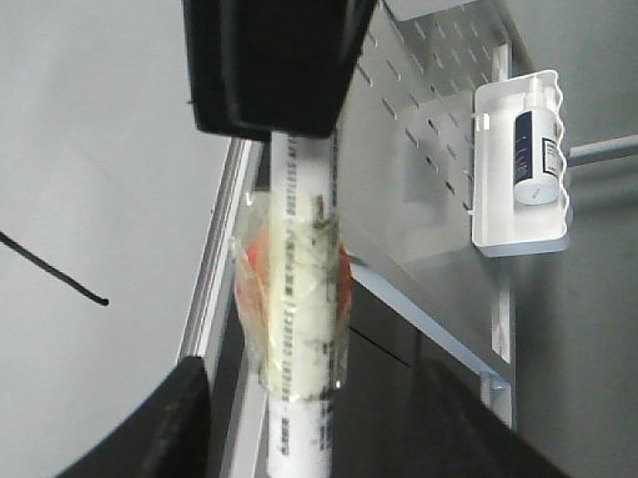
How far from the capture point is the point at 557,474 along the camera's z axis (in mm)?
80

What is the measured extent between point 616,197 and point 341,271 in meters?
1.036

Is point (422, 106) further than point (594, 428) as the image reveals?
No

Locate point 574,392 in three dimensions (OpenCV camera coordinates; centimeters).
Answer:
(37.8, 22.7, 92.8)

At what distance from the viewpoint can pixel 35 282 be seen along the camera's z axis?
31.3cm

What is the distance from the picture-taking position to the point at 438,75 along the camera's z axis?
0.580 meters

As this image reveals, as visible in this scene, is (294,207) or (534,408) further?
(534,408)

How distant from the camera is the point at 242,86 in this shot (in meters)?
0.134

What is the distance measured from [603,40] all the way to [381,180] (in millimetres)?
960

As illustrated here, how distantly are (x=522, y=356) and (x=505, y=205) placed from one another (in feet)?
1.535

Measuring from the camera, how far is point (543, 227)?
0.575 m

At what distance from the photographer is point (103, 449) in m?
0.079

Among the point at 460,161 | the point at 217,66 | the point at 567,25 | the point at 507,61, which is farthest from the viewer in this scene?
the point at 567,25

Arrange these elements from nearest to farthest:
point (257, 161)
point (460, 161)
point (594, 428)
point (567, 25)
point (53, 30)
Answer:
point (257, 161), point (53, 30), point (460, 161), point (594, 428), point (567, 25)

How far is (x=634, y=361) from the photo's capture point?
2.968ft

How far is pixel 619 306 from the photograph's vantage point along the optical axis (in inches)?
37.38

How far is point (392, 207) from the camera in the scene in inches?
17.56

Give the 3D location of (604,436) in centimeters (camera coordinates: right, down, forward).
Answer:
(40.0, 27.6, 88.2)

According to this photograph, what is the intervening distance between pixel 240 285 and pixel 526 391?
93.1 cm

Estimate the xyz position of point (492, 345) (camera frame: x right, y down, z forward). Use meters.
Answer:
(0.168, 0.103, 0.604)

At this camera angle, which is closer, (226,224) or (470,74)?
(226,224)

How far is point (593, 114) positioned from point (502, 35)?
0.433 meters

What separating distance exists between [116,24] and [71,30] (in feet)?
0.130
